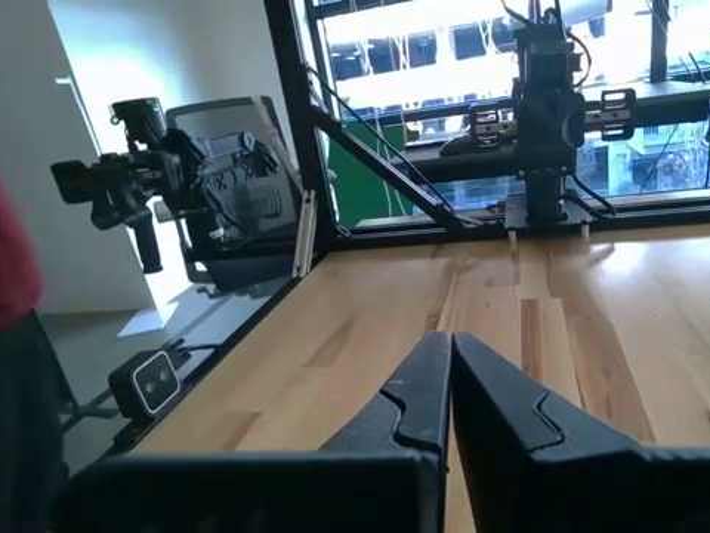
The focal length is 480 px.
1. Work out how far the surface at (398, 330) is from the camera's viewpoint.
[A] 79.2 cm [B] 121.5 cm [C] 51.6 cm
[C] 51.6 cm
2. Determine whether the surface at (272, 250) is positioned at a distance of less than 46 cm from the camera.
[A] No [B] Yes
[A] No
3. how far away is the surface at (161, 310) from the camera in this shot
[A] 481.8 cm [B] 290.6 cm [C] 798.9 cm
[B] 290.6 cm
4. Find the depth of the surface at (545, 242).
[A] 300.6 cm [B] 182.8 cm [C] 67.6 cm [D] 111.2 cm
[C] 67.6 cm
